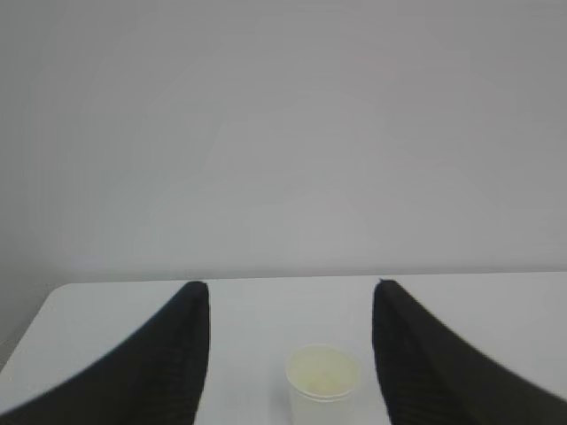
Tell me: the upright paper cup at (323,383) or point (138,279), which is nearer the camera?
upright paper cup at (323,383)
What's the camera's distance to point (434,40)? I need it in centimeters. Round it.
58
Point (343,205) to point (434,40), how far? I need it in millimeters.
271
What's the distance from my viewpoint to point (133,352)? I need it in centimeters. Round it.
8
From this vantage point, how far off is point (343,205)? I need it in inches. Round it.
27
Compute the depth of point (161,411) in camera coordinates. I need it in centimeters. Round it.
8
